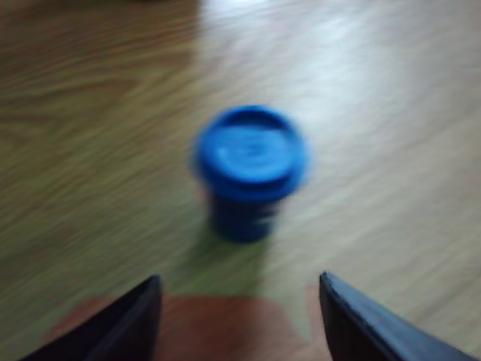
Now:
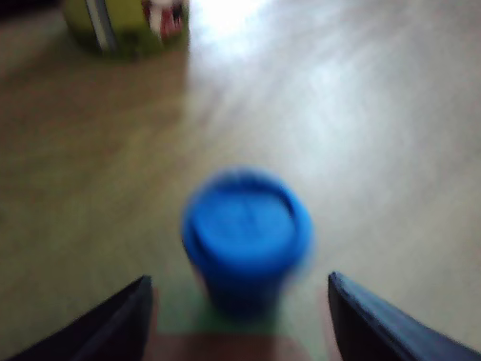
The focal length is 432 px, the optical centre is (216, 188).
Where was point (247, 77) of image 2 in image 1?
[257, 27]
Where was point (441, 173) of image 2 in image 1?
[432, 128]
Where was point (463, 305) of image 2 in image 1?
[438, 243]
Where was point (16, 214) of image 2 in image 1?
[35, 140]
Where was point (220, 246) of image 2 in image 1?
[228, 168]
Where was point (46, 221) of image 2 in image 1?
[63, 148]
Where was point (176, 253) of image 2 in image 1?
[183, 184]
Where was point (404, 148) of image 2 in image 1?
[401, 103]
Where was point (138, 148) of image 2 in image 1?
[150, 87]
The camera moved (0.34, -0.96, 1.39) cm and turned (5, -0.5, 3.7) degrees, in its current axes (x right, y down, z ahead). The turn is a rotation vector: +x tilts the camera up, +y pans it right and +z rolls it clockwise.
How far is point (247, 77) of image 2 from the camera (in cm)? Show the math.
Match in image 1: (257, 27)
Lens distortion: small
Without the rotation = (257, 27) rotated by (-5, 0.5, -3.7) degrees = (251, 66)
Parallax in y = 66 − 77 = -11 px
Pixels from centre = 66 − 188 = -122 px
Depth = (focal length × move down − pixels from centre × move ahead) ÷ parallax = (432 × (-0.96) − (-122) × 1.39) ÷ (-11) = (-414.72 − (-169.58)) ÷ (-11) = -245.14 ÷ (-11) = 22.3 cm
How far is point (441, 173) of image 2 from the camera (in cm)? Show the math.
Match in image 1: (432, 128)
Lens distortion: small
Without the rotation = (432, 128) rotated by (-5, 0.5, -3.7) degrees = (432, 152)
Parallax in y = 152 − 173 = -21 px
Pixels from centre = 152 − 188 = -36 px
Depth = (focal length × move down − pixels from centre × move ahead) ÷ parallax = (432 × (-0.96) − (-36) × 1.39) ÷ (-21) = (-414.72 − (-50.04)) ÷ (-21) = -364.68 ÷ (-21) = 17.4 cm
